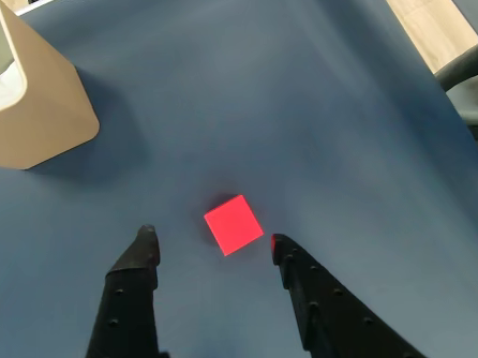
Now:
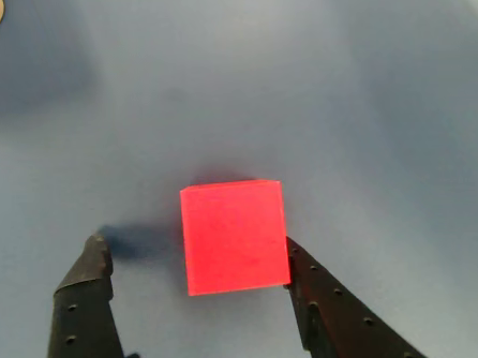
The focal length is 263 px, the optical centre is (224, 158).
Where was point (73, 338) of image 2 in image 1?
on the gripper
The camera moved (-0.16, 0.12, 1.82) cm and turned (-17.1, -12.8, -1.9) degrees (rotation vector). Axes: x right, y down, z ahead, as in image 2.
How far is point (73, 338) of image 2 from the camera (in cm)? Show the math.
Match in image 1: it moves with the camera, so can't triangulate
Estimated depth ≈ 7.4 cm
